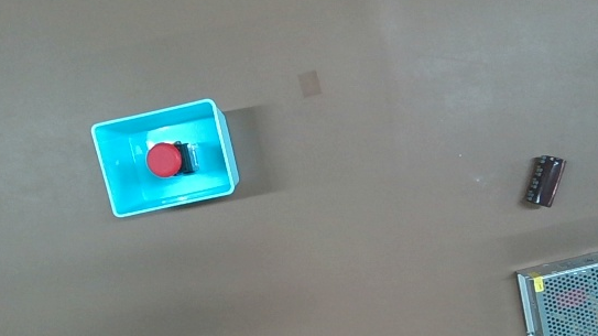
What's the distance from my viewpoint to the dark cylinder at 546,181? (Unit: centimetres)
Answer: From the viewpoint of this photo, the dark cylinder at 546,181 is 53 cm away.
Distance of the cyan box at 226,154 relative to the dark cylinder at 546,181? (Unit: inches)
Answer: Measured point to point, the dark cylinder at 546,181 and the cyan box at 226,154 are 15 in apart.
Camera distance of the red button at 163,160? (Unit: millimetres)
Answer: Measured from the camera, the red button at 163,160 is 471 mm away.
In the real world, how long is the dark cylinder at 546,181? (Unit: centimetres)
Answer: Tip to tip, the dark cylinder at 546,181 measures about 6 cm.
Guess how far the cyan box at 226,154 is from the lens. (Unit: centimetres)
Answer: In this image, the depth of the cyan box at 226,154 is roughly 48 cm.
